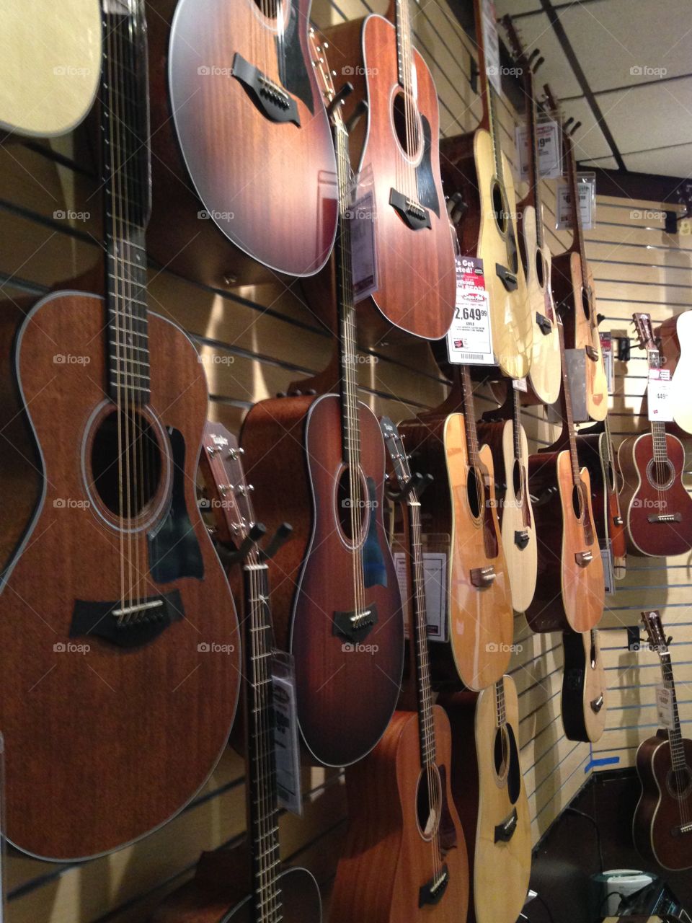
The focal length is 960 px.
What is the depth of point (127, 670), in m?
0.919
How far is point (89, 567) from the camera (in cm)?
89.7
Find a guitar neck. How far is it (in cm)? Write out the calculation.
Pixel: (421, 633)
Opposite edges: (414, 491), (430, 766)
Size in pixels = √((430 − 414)² + (766 − 491)²) = 275 px
Actual size ≈ 43.3 cm
Distance from the camera = focal length × actual size ÷ size in pixels = 960 × 43.3 ÷ 275 = 151.2 cm
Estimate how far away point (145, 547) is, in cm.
94.9
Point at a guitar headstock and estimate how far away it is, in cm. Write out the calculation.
Pixel: (227, 484)
Opposite edges: (214, 422), (239, 544)
Size in pixels = √((239 − 214)² + (544 − 422)²) = 125 px
Actual size ≈ 14.3 cm
Distance from the camera = focal length × actual size ÷ size in pixels = 960 × 14.3 ÷ 125 = 109.8 cm
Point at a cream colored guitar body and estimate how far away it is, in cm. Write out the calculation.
Pixel: (496, 254)
Opposite edges: (483, 129), (517, 376)
Size in pixels = √((517 − 483)² + (376 − 129)²) = 249 px
Actual size ≈ 51.6 cm
Distance from the camera = focal length × actual size ÷ size in pixels = 960 × 51.6 ÷ 249 = 198.9 cm
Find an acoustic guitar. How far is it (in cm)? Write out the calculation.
Pixel: (329, 531)
Opposite edges: (318, 65), (340, 763)
Size in pixels = √((340 − 318)² + (763 − 65)²) = 698 px
Actual size ≈ 90.9 cm
Distance from the camera = focal length × actual size ÷ size in pixels = 960 × 90.9 ÷ 698 = 125.0 cm
